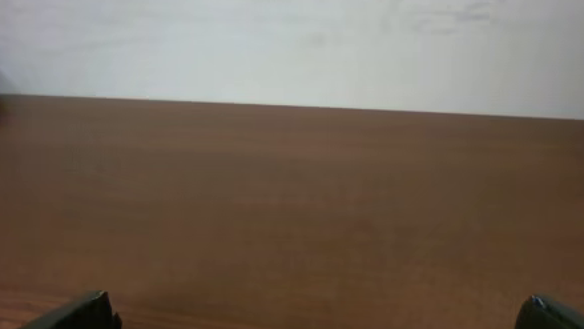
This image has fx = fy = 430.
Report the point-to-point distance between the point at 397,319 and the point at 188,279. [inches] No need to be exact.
6
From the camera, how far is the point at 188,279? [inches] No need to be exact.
14
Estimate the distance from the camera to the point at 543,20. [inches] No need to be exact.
20
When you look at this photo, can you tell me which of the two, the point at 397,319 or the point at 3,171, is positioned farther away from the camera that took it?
point at 3,171
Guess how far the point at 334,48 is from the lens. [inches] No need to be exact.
23
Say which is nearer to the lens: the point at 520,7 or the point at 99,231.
point at 99,231
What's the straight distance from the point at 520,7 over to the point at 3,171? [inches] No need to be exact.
25
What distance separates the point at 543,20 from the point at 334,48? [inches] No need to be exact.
10
